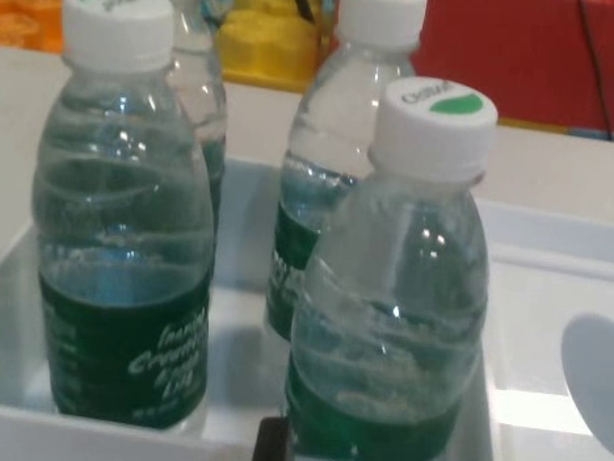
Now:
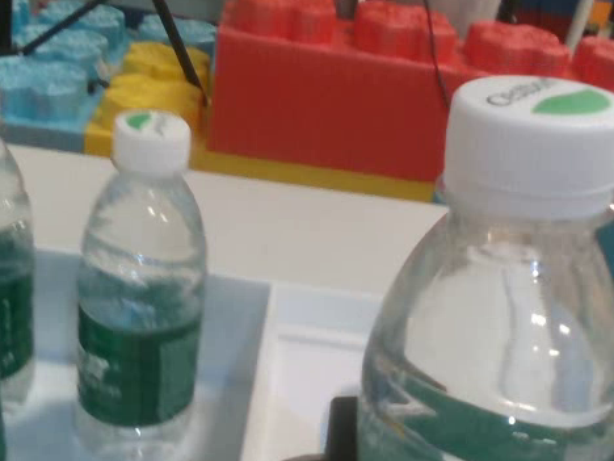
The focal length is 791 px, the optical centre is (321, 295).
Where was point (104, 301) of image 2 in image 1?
[317, 199]
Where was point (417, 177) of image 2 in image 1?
[551, 118]
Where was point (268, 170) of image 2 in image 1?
hidden
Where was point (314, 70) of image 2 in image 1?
out of view
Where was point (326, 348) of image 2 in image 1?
[550, 269]
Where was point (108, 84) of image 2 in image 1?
[221, 20]
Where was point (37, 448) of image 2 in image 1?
[220, 375]
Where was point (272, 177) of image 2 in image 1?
hidden
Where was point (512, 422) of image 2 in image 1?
out of view
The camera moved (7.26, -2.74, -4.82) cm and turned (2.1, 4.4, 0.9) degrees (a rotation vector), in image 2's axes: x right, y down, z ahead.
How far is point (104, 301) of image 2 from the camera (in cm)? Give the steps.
Match in image 1: (317, 199)
Lens distortion: small
Corrected for the turn = (317, 199) rotated by (-2.1, -4.4, -0.9) degrees = (255, 229)
Disparity in x = 255 - 104 = 151 px
Pixels from centre = 255 - 321 = -66 px
Depth = (focal length * move right - pixels from centre * move ahead) / disparity = (791 * 7.26 - (-66) * (-4.82)) / 151 = (5742.66 - 318.12) / 151 = 5424.54 / 151 = 35.9 cm
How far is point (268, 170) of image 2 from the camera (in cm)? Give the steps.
Match in image 1: hidden, so can't triangulate
Depth ~ 101.2 cm
